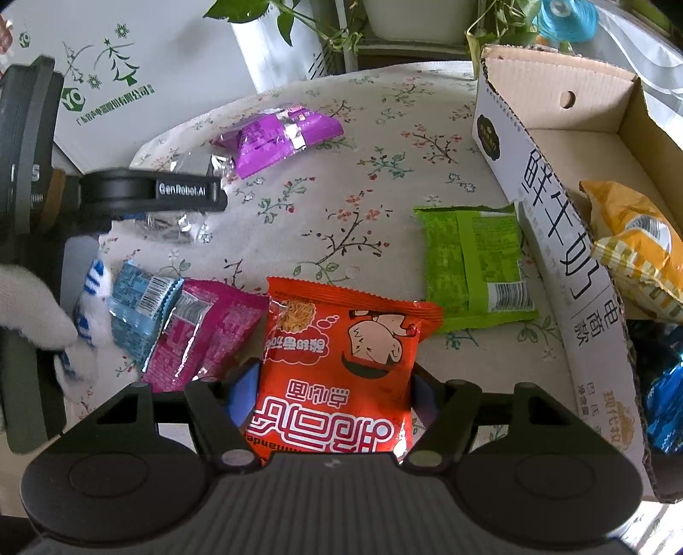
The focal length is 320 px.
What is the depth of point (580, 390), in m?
0.130
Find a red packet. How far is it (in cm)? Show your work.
Location: (342, 367)
Opposite edges: (261, 366), (410, 388)
Size in the image = √((410 − 261)² + (388 − 366)²) = 151 px
Actual size ≈ 6.0 cm
Depth = focal length × actual size / size in the image = 320 × 6.0 / 151 = 12.7 cm
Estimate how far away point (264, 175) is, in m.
0.250
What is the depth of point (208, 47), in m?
0.263
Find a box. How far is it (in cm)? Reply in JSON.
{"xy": [551, 239], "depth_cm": 14.8}
